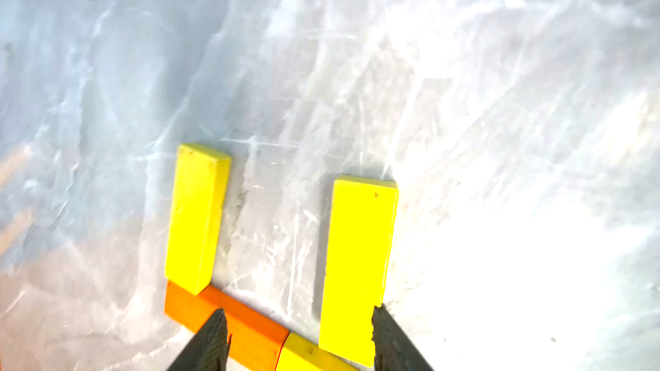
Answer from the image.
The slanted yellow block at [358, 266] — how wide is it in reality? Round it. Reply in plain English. Roughly 3 centimeters.
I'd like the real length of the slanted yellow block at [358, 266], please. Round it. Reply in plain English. Roughly 9 centimeters at its longest.
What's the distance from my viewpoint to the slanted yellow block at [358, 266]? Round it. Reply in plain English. I'd say 13 centimeters.
